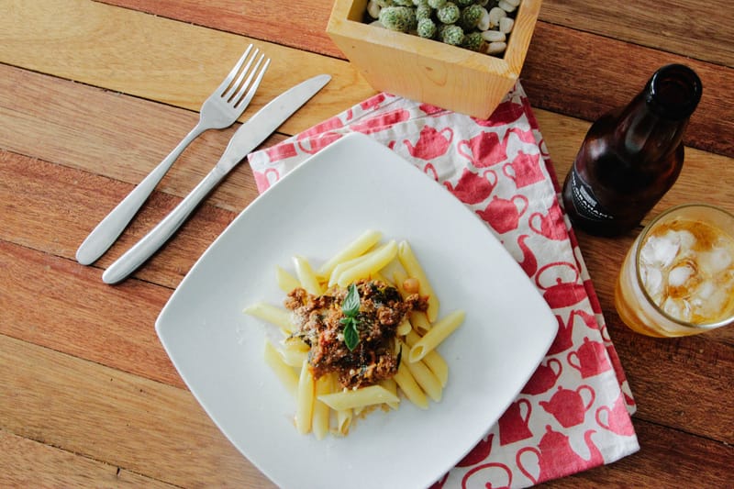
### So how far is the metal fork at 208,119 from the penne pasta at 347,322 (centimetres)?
22.0 cm.

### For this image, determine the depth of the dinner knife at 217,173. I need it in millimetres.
731 mm.

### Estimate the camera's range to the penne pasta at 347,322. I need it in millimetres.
640 mm.

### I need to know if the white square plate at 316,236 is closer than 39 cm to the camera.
Nope.

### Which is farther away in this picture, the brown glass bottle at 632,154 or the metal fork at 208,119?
The metal fork.

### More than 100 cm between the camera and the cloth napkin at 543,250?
Nope.

